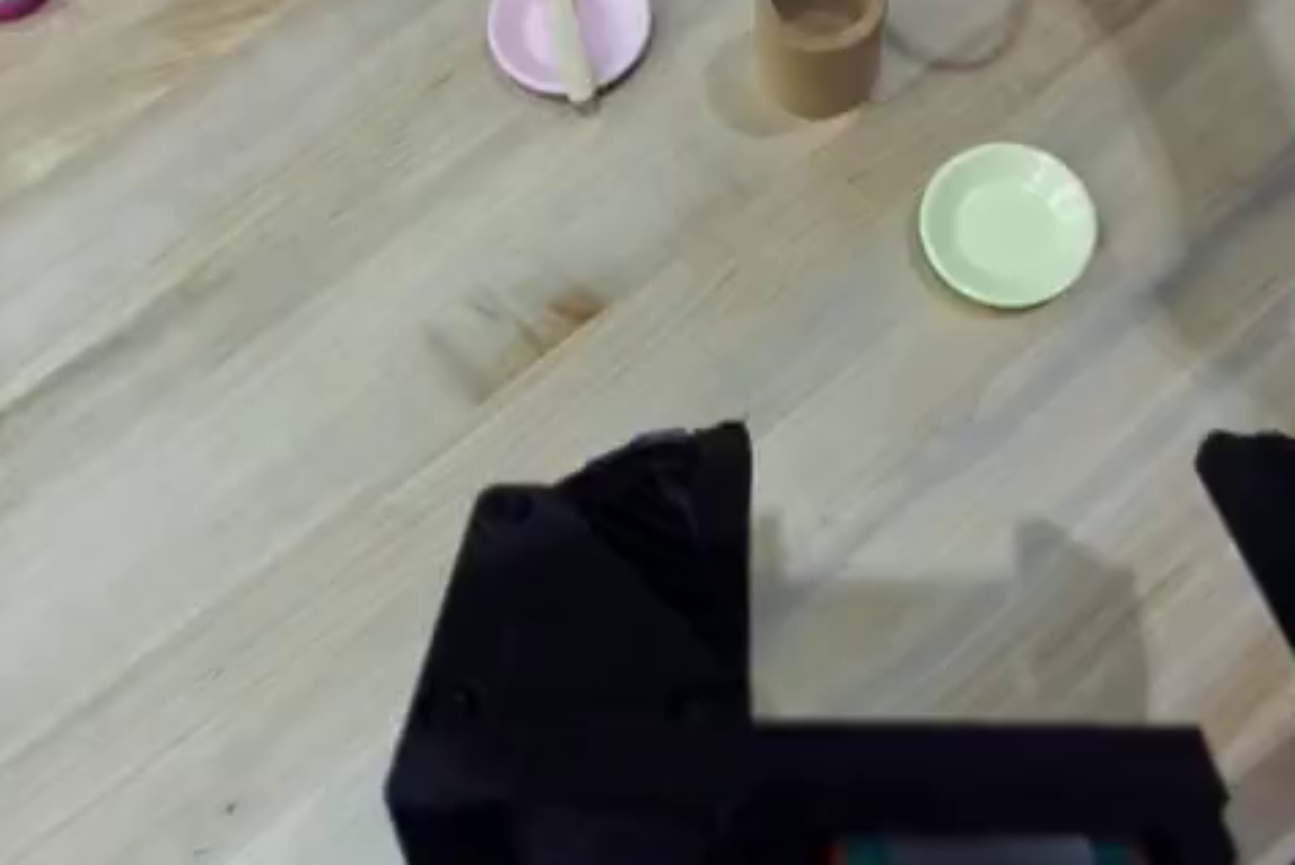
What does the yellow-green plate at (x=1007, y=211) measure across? 8.0 centimeters.
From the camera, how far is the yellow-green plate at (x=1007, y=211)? 45.9 centimeters.
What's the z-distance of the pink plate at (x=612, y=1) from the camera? 48.8 centimeters.
